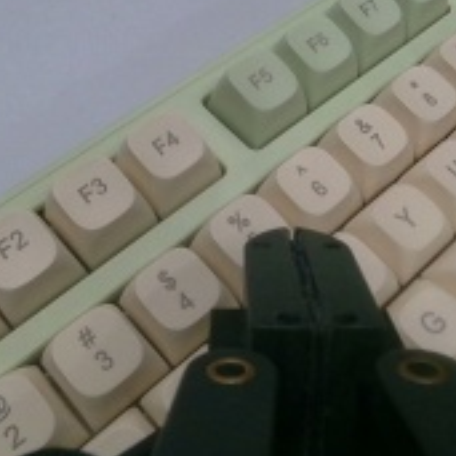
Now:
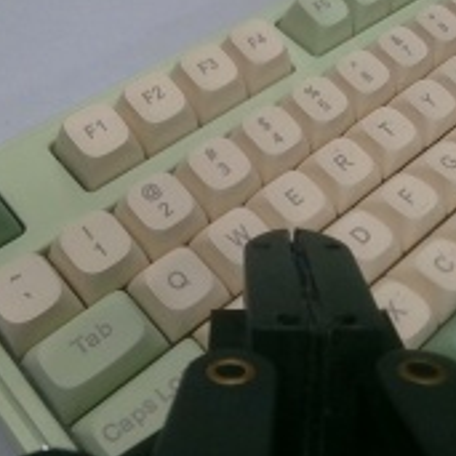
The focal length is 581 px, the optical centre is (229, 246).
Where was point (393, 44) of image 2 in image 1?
[358, 129]
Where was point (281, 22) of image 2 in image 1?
[210, 99]
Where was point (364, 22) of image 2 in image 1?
[322, 94]
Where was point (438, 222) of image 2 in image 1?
hidden
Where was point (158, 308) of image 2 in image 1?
out of view
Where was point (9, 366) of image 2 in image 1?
out of view
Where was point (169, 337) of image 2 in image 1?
out of view
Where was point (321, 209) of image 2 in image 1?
hidden
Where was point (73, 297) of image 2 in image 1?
out of view
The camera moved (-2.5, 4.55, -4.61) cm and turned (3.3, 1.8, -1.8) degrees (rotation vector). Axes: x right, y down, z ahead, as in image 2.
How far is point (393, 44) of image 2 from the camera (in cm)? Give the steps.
Match in image 1: (358, 129)
Lens distortion: small
Corrected for the turn = (358, 129) rotated by (-3.3, -1.8, 1.8) degrees = (341, 168)
Shift in y = 168 − 44 = 124 px
Pixels from centre = 168 − 246 = -78 px
Depth = (focal length × move down − pixels from centre × move ahead) ÷ shift = (581 × 4.55 − (-78) × (-4.61)) ÷ 124 = (2643.55 − 359.58) ÷ 124 = 2283.97 ÷ 124 = 18.4 cm
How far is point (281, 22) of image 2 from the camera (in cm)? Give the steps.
Match in image 1: (210, 99)
Lens distortion: small
Corrected for the turn = (210, 99) rotated by (-3.3, -1.8, 1.8) degrees = (196, 133)
Shift in y = 133 − 22 = 111 px
Pixels from centre = 133 − 246 = -113 px
Depth = (focal length × move down − pixels from centre × move ahead) ÷ shift = (581 × 4.55 − (-113) × (-4.61)) ÷ 111 = (2643.55 − 520.93) ÷ 111 = 2122.62 ÷ 111 = 19.1 cm
